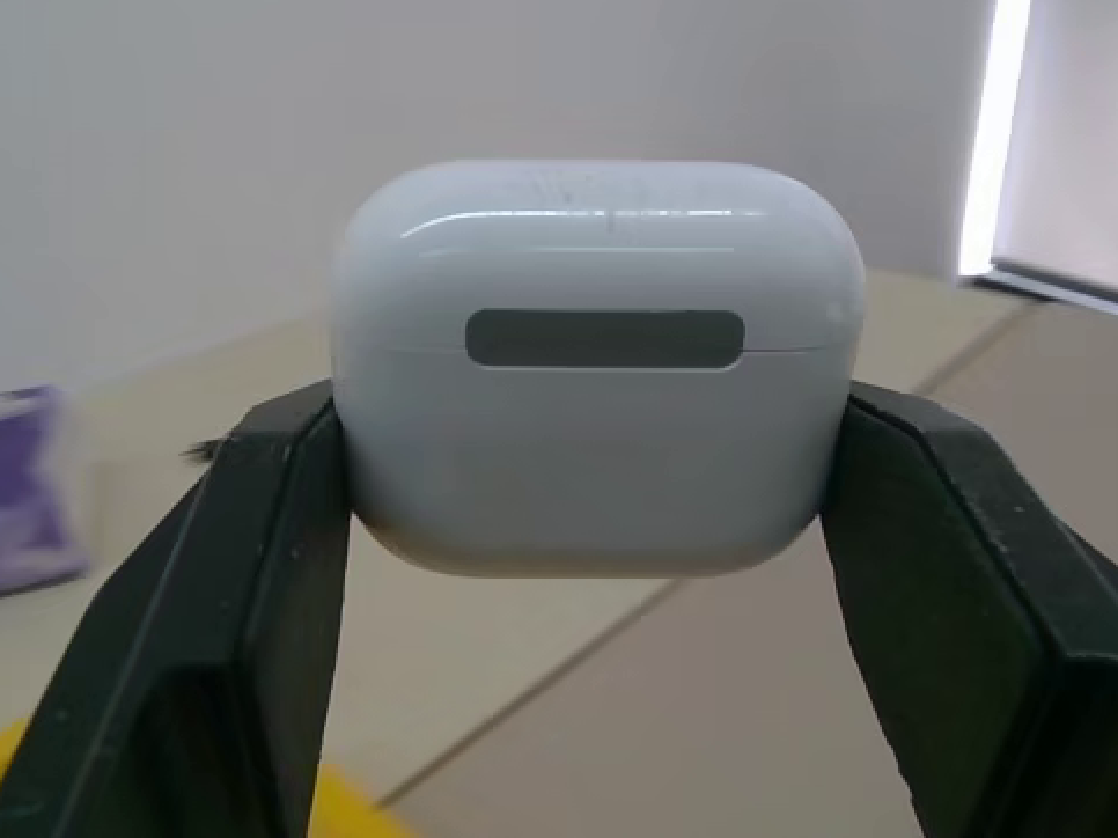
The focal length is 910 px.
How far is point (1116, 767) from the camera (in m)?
0.061
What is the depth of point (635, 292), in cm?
8.1
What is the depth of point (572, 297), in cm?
8.1
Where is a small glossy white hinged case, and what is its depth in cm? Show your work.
Position in the image: (593, 357)
Edge pixels: (334, 369), (850, 369)
Size in the image = 850 - 334 = 516 px
True size ≈ 4.8 cm
Depth = focal length × true size / size in the image = 910 × 4.8 / 516 = 8.5 cm
